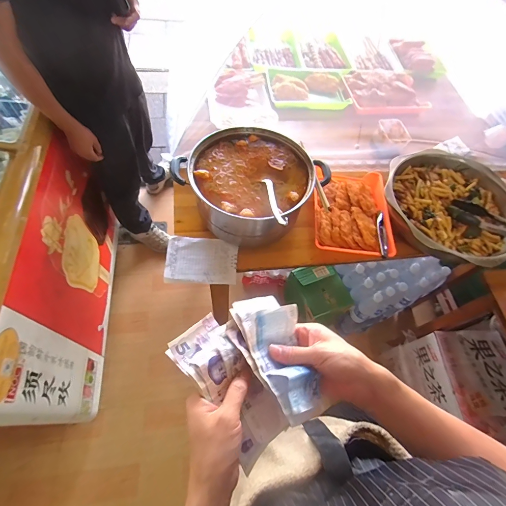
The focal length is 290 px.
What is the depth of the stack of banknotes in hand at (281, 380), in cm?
33.8
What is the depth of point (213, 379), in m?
0.301
